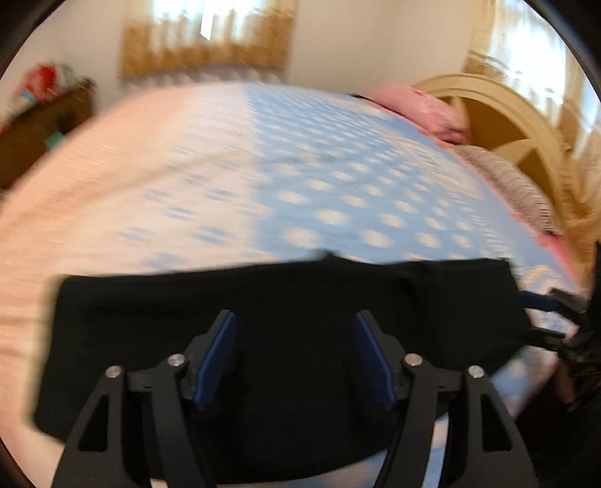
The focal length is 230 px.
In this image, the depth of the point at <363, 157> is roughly 42.3 cm.
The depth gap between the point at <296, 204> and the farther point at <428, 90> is 84.8 cm.
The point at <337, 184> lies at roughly 32.7 cm from the camera.
